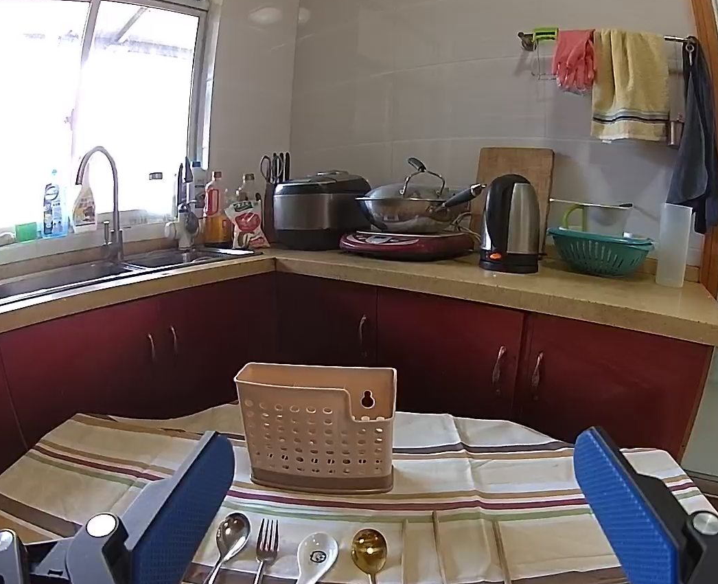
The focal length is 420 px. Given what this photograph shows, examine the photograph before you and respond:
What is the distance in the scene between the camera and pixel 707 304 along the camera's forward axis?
2.200 ft

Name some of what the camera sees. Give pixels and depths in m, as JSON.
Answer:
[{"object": "steel fork", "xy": [257, 580], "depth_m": 0.326}, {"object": "steel spoon", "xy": [215, 567], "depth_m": 0.340}, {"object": "striped cloth", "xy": [552, 467], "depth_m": 0.498}, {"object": "beige perforated utensil holder", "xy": [318, 429], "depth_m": 0.455}, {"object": "white ceramic spoon", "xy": [311, 567], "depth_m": 0.350}]

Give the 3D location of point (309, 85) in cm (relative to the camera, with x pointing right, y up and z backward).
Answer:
(-24.3, 95.4, -177.5)

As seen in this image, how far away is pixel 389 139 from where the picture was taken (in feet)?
5.10

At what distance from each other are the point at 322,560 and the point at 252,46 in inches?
75.41

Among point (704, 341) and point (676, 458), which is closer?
point (704, 341)

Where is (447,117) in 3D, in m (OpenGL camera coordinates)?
(0.304, 0.625, -1.388)

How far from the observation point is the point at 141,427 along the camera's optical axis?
59.9 cm

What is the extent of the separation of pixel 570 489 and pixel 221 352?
88.7 cm

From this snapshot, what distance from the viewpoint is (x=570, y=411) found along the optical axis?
0.73 meters

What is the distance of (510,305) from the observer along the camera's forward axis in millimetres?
767

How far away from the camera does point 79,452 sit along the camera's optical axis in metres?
0.51

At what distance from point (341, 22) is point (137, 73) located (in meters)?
0.90

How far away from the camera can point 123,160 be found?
4.507ft

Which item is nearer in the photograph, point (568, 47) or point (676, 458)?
point (676, 458)

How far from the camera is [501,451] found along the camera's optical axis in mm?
568

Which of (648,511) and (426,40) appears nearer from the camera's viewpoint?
(648,511)

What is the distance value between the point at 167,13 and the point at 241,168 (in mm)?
815
